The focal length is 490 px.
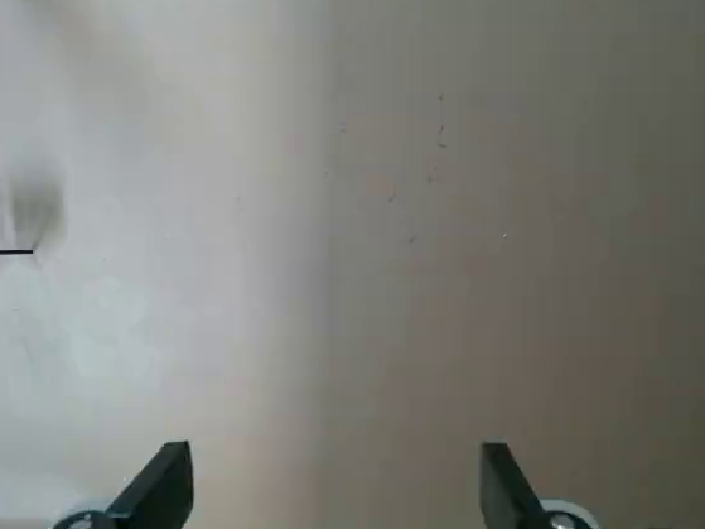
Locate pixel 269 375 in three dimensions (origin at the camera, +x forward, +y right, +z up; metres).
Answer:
(0.642, -0.109, -0.146)

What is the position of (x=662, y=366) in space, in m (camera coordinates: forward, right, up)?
(0.590, 0.387, -0.127)

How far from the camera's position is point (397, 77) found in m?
0.581

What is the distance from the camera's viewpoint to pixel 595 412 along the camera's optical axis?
60.5 cm

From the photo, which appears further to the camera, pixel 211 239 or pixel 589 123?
pixel 211 239

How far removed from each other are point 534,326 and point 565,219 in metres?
0.137

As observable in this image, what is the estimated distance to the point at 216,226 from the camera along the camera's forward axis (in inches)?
24.60

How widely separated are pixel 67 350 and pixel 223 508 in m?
0.304

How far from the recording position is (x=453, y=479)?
0.634 m

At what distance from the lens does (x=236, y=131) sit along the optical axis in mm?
608

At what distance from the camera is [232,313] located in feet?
2.088

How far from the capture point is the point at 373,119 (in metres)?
0.590

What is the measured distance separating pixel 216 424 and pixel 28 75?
50.5 cm

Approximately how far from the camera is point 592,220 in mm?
578

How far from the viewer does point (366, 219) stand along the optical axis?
1.986ft

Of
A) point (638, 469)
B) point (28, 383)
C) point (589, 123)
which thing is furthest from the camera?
point (28, 383)

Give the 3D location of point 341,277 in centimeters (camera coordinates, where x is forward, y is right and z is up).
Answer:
(61.7, -1.4, -1.6)

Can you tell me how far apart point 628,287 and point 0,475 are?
0.889 metres

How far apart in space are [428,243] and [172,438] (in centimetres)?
43.6

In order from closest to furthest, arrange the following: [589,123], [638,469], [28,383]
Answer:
[589,123]
[638,469]
[28,383]

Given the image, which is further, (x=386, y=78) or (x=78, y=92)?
(x=78, y=92)

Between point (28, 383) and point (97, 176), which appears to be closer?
point (97, 176)

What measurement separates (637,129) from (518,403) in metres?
0.360
